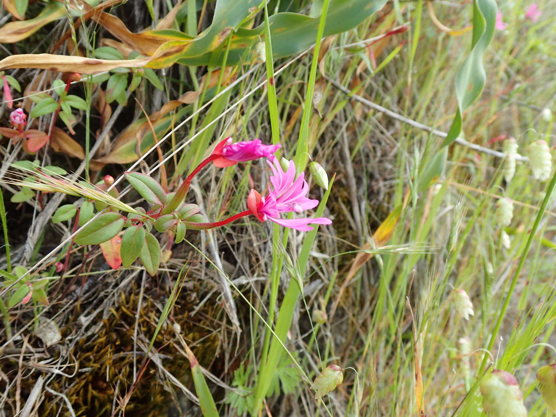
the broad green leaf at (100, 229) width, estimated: 0.9 centimetres
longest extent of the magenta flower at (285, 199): 3.2 centimetres
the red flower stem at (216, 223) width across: 0.2 centimetres
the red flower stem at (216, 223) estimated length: 2.6 centimetres
